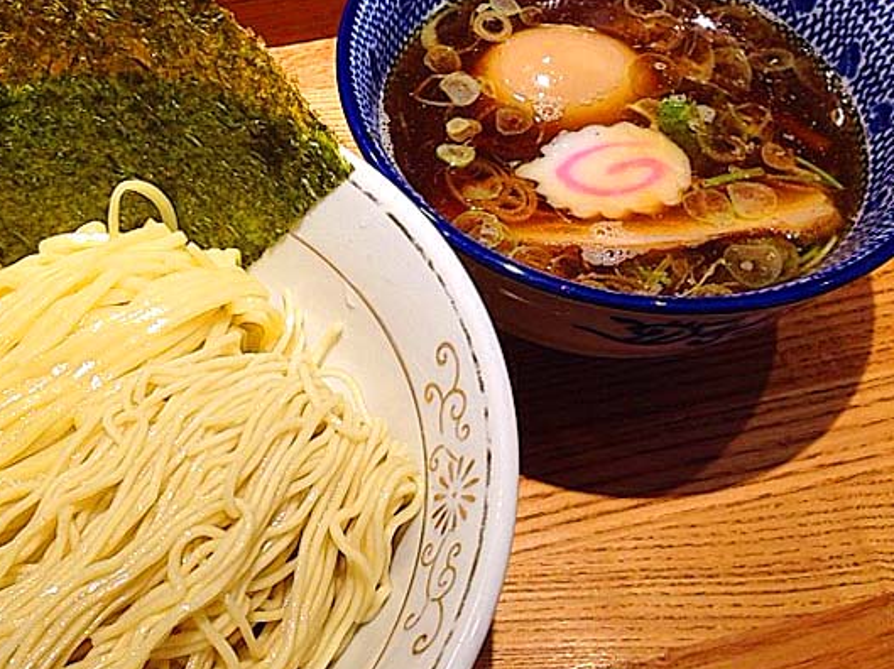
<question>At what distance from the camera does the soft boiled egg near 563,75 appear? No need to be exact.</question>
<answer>Approximately 50 cm</answer>
